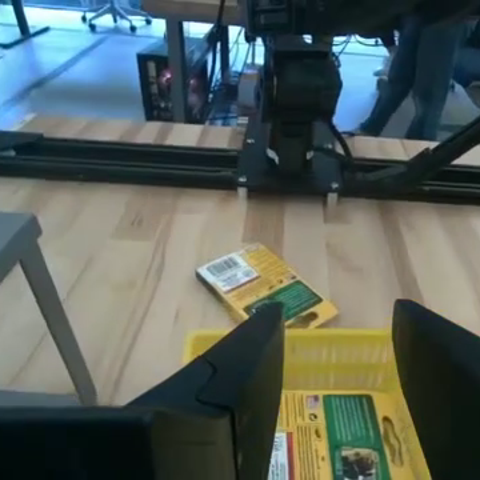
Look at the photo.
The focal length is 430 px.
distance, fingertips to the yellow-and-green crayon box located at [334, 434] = 0.182 m
